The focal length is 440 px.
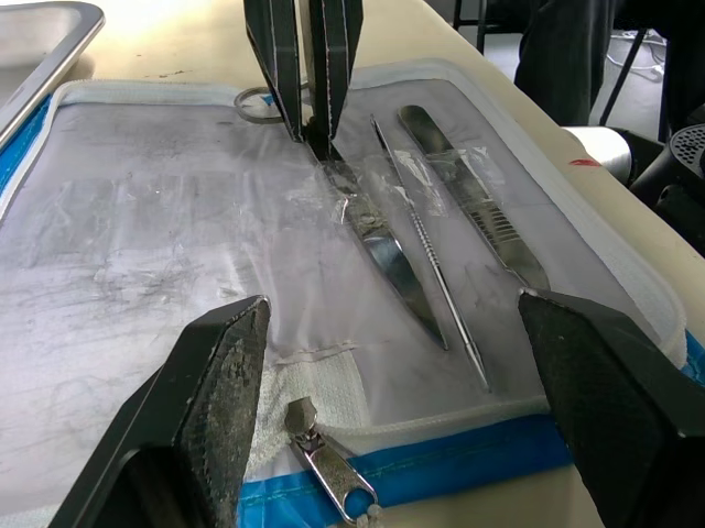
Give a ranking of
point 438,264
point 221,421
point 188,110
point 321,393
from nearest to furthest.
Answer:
point 221,421, point 321,393, point 438,264, point 188,110

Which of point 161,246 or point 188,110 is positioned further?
point 188,110

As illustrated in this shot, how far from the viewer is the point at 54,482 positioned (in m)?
0.078

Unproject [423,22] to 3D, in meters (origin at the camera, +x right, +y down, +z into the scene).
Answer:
(0.041, -0.139, 0.249)

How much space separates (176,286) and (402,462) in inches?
2.75

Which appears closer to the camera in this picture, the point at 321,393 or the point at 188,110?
the point at 321,393

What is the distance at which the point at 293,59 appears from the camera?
5.83 inches

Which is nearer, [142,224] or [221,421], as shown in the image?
[221,421]

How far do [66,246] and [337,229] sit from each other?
2.97 inches

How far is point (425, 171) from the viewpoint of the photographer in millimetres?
143

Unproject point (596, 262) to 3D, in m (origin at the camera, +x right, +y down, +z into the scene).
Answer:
(0.063, 0.000, 0.112)

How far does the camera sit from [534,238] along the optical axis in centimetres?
11.9

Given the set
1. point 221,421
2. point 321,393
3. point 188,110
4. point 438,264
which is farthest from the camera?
point 188,110

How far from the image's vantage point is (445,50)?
219 mm

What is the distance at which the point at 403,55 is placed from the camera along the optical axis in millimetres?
216

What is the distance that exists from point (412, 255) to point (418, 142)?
5.6cm

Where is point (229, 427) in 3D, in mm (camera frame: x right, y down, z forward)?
(-21, 29, 74)

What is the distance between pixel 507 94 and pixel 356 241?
4.33 inches

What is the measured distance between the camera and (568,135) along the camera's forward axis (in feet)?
0.521

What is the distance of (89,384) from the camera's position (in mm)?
92

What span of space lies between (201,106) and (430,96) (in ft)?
0.309

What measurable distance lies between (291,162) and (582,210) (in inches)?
3.66

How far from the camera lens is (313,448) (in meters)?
0.085
